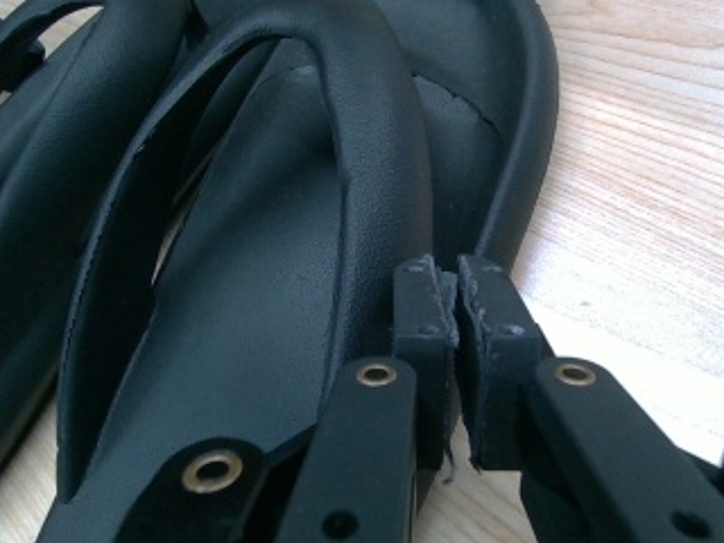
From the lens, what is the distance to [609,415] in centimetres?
6.0

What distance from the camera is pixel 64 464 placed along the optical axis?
0.545ft

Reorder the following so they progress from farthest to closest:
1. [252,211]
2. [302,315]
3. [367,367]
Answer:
[252,211] > [302,315] > [367,367]

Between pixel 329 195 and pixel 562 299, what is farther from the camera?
pixel 329 195

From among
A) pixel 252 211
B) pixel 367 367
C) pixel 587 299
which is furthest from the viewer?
pixel 252 211

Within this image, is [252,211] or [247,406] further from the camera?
[252,211]

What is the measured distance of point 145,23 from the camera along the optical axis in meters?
0.193

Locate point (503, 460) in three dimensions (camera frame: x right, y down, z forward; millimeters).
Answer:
(24, 31, 80)

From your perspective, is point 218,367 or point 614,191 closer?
point 614,191

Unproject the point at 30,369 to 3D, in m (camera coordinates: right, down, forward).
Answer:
(-0.118, 0.035, 0.186)

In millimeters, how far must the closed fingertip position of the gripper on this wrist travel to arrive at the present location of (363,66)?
61

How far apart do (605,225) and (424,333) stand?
0.315ft

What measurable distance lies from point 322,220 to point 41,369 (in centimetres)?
11.6

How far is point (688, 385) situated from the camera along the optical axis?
0.121 meters

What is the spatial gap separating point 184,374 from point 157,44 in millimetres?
125

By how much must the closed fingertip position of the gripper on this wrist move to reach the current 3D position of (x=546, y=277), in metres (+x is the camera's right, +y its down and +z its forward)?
(0.037, -0.005, 0.034)

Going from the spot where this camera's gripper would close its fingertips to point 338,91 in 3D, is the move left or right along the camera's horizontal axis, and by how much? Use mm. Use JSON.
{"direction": "left", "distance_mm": 25}

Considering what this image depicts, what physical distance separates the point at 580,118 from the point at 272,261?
117 millimetres

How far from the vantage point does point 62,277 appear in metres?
0.189

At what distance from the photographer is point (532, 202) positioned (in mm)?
150

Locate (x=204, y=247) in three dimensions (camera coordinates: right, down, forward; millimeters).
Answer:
(-58, -9, 188)

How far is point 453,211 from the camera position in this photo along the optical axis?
0.160 metres

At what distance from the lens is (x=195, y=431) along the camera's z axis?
16.2cm

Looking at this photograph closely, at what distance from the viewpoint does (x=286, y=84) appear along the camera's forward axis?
0.656 ft

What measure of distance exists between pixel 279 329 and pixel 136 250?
0.061 meters

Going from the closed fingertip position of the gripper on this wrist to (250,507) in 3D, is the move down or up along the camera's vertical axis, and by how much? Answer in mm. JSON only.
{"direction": "down", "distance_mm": 19}
